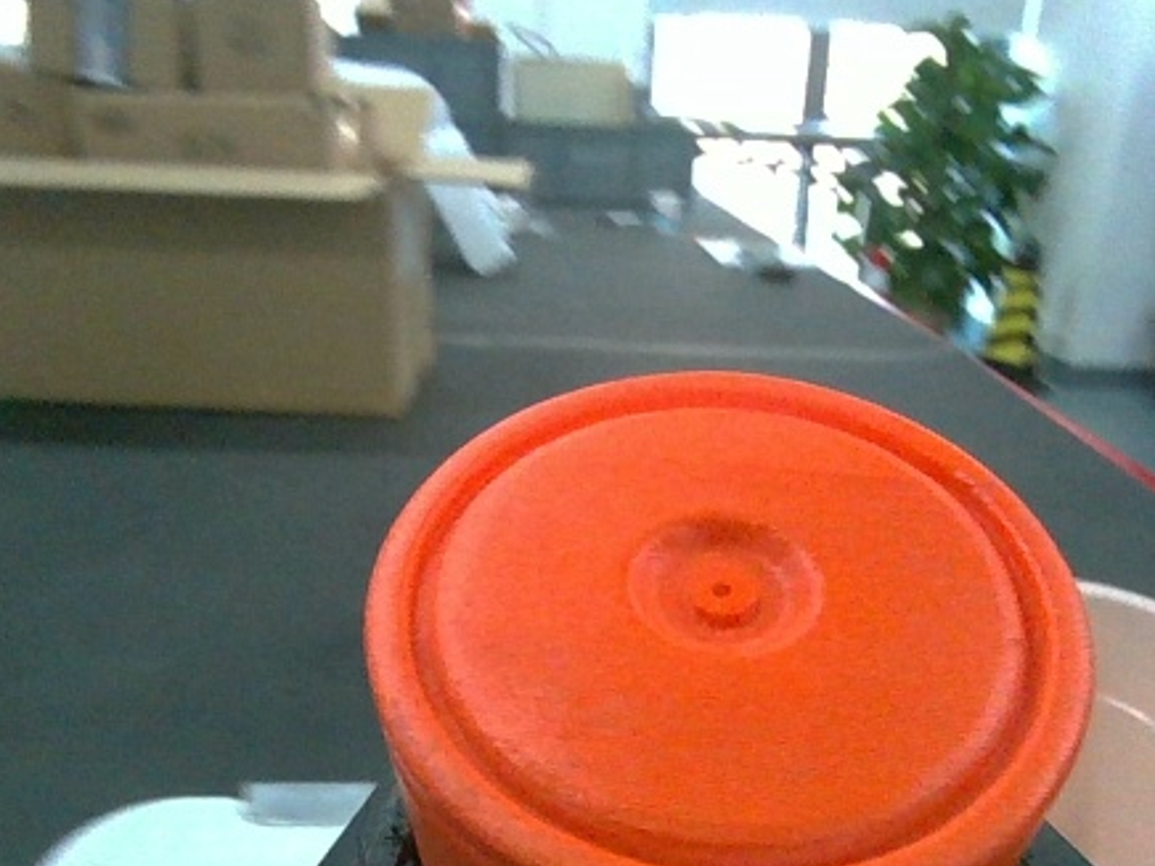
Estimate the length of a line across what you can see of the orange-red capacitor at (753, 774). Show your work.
Actual span ≈ 4.1 cm
Edge pixels: (398, 774), (1068, 774)
Span in the image = 1068 - 398 = 670 px
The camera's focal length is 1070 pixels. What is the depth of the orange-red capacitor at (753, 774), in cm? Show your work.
Distance = focal length × actual span / span in the image = 1070 × 4.1 / 670 = 6.5 cm
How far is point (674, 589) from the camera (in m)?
0.07
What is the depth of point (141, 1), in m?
1.00
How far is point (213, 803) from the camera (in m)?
0.54
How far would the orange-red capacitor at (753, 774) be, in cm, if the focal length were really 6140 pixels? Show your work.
Distance = focal length × actual span / span in the image = 6140 × 4.1 / 670 = 37.6 cm
